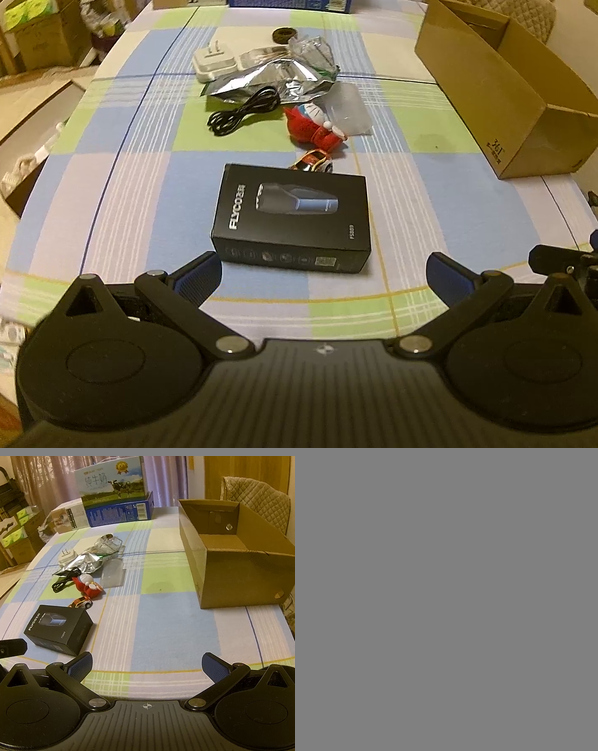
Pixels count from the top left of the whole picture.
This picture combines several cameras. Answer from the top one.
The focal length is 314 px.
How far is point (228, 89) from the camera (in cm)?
37.6
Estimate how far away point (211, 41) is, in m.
0.505
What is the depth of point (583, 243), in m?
0.325
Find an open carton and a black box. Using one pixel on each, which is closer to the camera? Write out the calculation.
Open carton: pixel (507, 97), depth: about 34.3 cm
Black box: pixel (293, 216), depth: about 25.1 cm
Compare the depths: 25.1 < 34.3
Closer: black box
